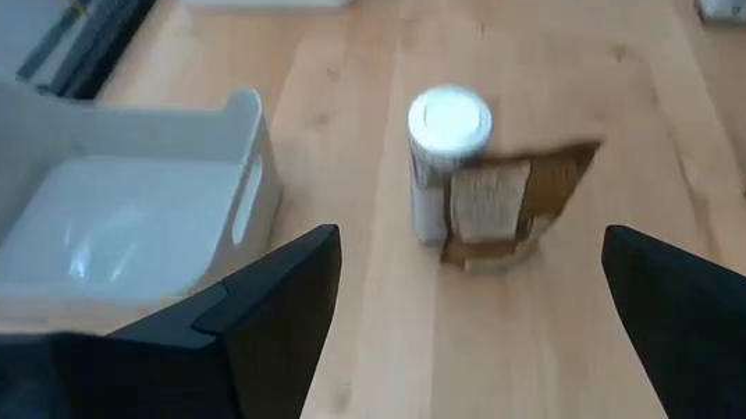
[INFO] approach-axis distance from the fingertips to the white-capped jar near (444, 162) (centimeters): 12.1
